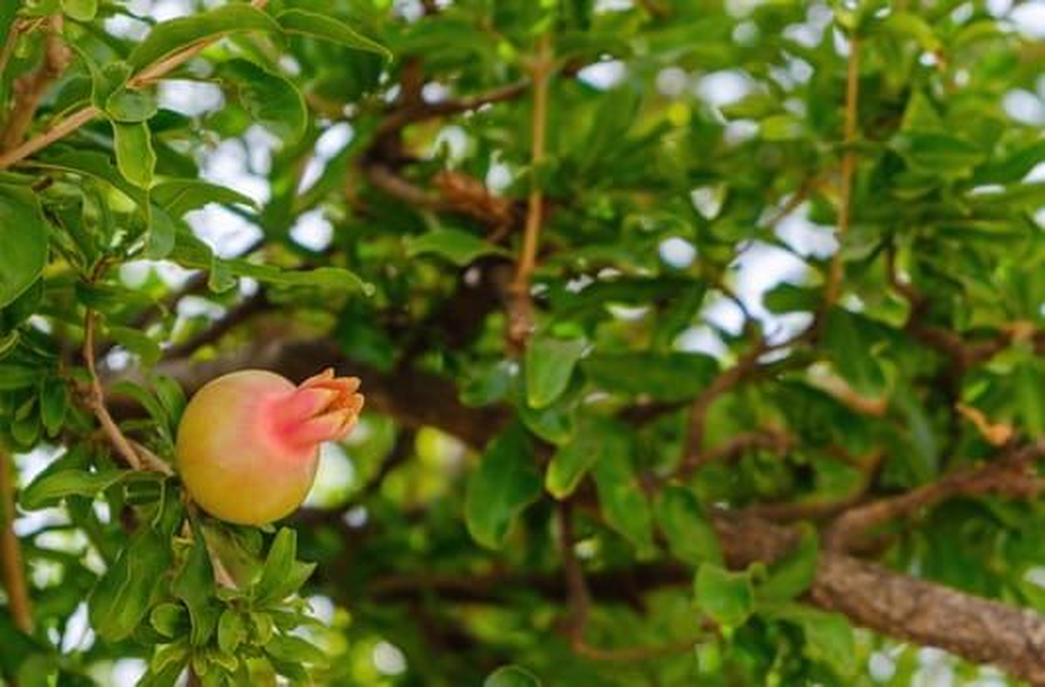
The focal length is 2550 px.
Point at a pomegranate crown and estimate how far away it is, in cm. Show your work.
Location: (325, 407)
Endpoints: (295, 434), (358, 377)
Apparent size = sqrt((358 - 295)^2 + (434 - 377)^2) = 85 px
True size ≈ 2.8 cm
Distance from the camera = focal length * true size / apparent size = 2550 * 2.8 / 85 = 84.0 cm
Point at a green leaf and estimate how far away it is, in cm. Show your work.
Location: (297, 275)
Endpoints: (222, 264), (364, 285)
Apparent size = sqrt((364 - 222)^2 + (285 - 264)^2) = 144 px
True size ≈ 4.8 cm
Distance from the camera = focal length * true size / apparent size = 2550 * 4.8 / 144 = 85.0 cm
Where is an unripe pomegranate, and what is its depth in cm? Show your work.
Location: (260, 440)
Endpoints: (185, 487), (358, 379)
Apparent size = sqrt((358 - 185)^2 + (487 - 379)^2) = 204 px
True size ≈ 6.7 cm
Distance from the camera = focal length * true size / apparent size = 2550 * 6.7 / 204 = 83.8 cm
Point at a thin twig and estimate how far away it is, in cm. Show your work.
Location: (531, 207)
Endpoints: (519, 348), (547, 34)
Apparent size = sqrt((547 - 519)^2 + (348 - 34)^2) = 315 px
True size ≈ 13.7 cm
Distance from the camera = focal length * true size / apparent size = 2550 * 13.7 / 315 = 110.9 cm
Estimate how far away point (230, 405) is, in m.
0.846
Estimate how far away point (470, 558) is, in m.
1.464
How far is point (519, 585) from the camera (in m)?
1.406
